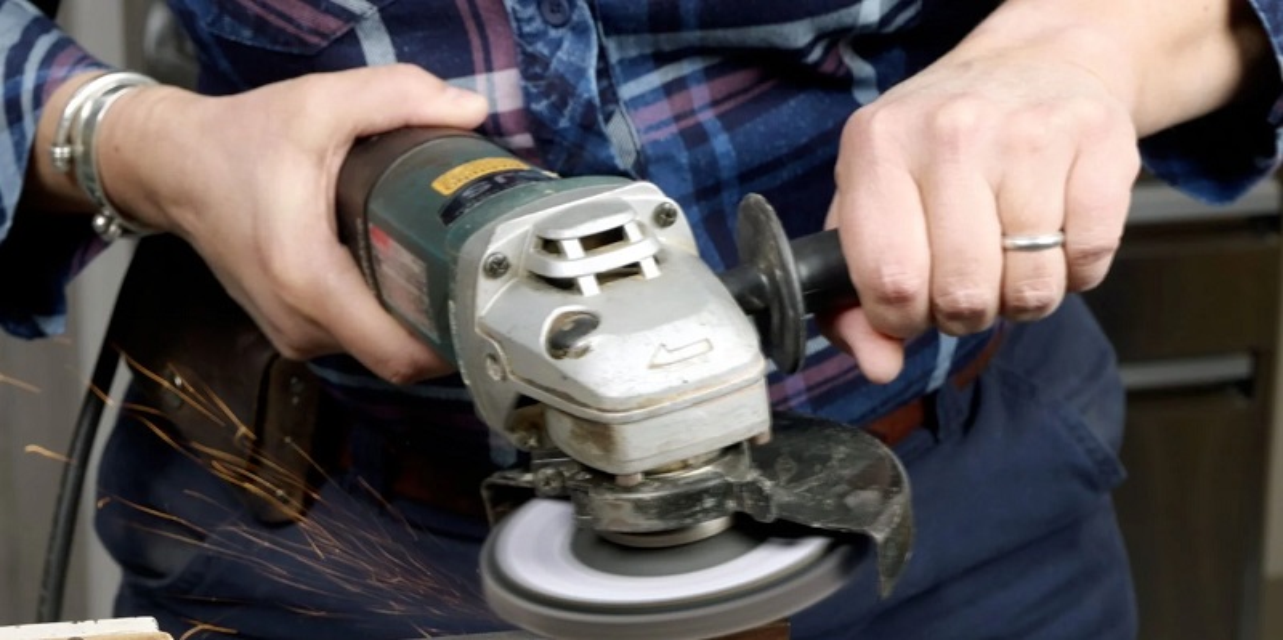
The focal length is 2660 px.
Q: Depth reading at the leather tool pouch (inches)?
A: about 38.4 in
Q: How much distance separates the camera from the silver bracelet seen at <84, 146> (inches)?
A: about 36.5 in
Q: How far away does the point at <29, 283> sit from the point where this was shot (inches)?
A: about 39.5 in
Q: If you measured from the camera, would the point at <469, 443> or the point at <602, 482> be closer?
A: the point at <602, 482>
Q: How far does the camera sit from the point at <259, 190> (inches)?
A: about 33.8 in
